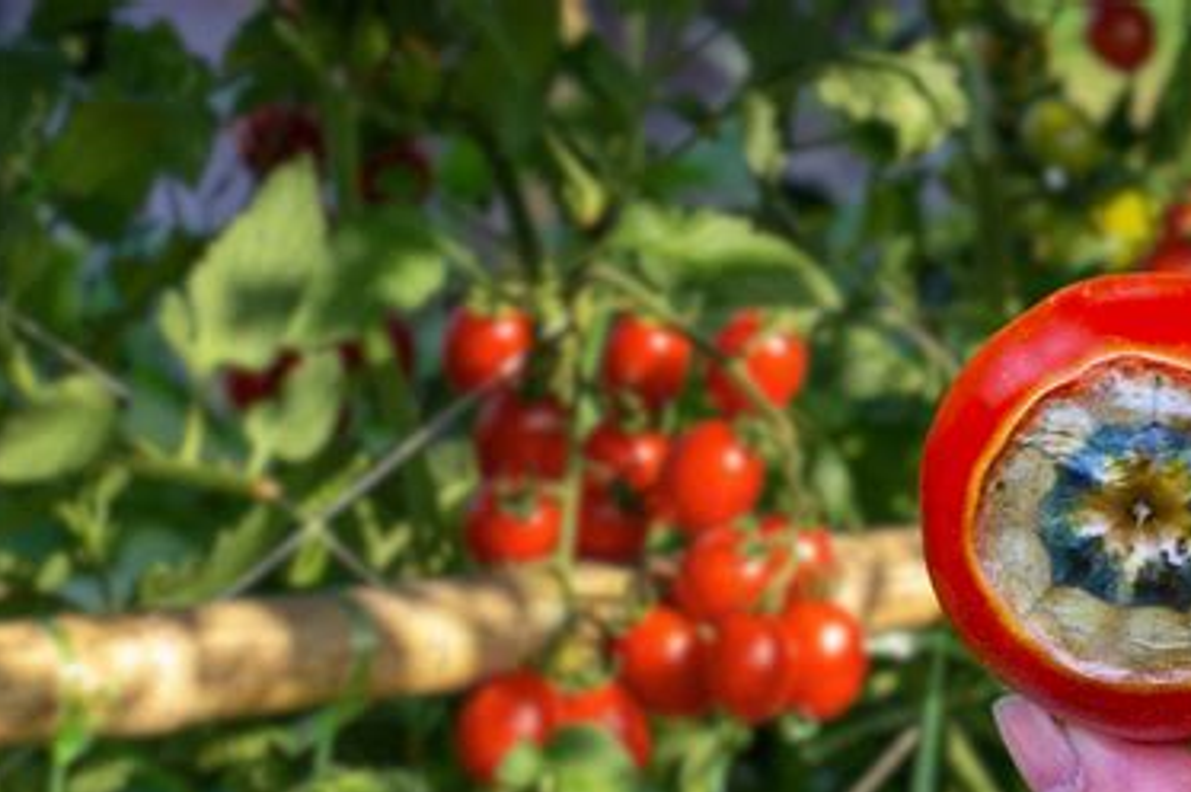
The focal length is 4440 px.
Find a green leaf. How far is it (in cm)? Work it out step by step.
Location: (720, 260)
Edge pixels: (617, 231), (838, 295)
Apparent span = √((838 − 617)² + (295 − 231)²) = 230 px
Real span ≈ 8.0 cm
Depth = focal length × real span ÷ apparent span = 4440 × 8.0 ÷ 230 = 154.4 cm
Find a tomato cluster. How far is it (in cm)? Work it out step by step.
Location: (659, 518)
Edge pixels: (512, 308), (777, 713)
Apparent span = √((777 − 512)² + (713 − 308)²) = 484 px
Real span ≈ 17.0 cm
Depth = focal length × real span ÷ apparent span = 4440 × 17.0 ÷ 484 = 156.0 cm
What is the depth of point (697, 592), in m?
1.542
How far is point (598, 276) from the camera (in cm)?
154.4
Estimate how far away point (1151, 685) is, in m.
0.965
